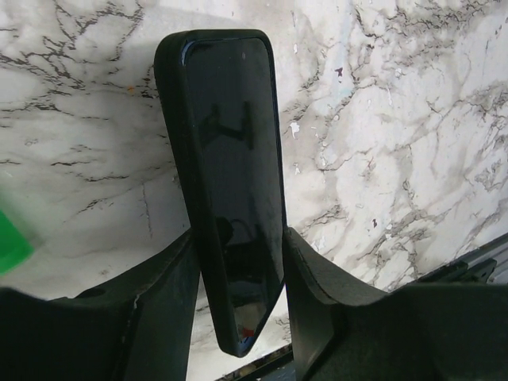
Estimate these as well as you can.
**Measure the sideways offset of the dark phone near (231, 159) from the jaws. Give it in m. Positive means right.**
-0.004

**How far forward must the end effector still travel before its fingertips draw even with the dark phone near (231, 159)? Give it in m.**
0.013

